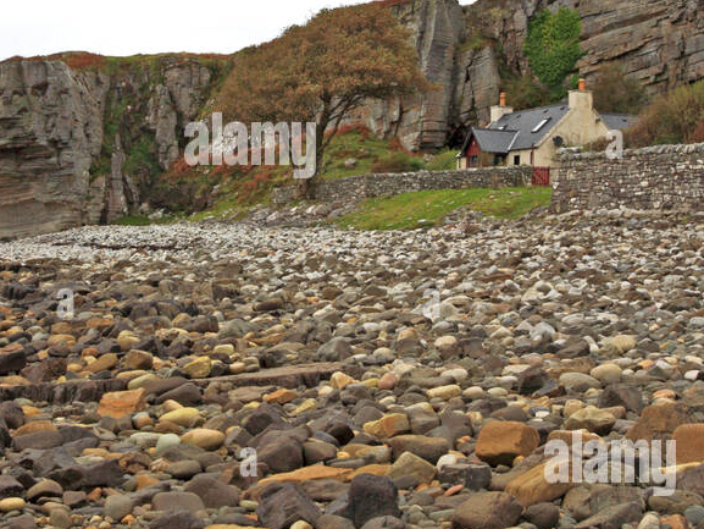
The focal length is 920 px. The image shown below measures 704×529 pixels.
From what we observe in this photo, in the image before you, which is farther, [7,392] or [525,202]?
[525,202]

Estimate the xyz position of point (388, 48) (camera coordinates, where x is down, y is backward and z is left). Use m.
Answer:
(-11.12, -47.14, -1.82)

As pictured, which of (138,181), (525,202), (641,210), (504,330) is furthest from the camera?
(138,181)

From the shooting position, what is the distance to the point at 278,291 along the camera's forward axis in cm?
1721

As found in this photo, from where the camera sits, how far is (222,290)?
58.4ft

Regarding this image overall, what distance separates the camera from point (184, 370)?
10798 millimetres

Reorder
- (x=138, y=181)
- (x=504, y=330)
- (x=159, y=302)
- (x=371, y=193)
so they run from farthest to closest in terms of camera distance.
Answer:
(x=138, y=181)
(x=371, y=193)
(x=159, y=302)
(x=504, y=330)

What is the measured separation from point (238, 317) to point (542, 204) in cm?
1922

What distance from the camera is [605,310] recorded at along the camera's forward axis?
12714mm

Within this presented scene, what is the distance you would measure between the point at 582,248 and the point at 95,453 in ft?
45.6

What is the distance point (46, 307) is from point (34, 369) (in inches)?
262

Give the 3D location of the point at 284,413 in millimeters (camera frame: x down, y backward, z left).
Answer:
(1432, -8997, 668)

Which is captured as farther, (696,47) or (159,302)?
(696,47)

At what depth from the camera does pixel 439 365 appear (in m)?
10.4

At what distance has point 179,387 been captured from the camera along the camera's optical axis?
9.69 meters

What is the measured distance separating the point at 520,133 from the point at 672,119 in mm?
24488

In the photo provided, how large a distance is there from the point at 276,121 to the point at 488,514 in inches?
1741

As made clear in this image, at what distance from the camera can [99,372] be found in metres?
11.1

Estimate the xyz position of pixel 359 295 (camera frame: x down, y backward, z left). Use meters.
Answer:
(0.50, -15.78, -0.09)

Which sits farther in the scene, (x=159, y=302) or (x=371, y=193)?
(x=371, y=193)

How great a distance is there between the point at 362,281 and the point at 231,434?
9.28 metres

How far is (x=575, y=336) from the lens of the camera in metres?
11.0

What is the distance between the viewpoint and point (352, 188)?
4691 centimetres
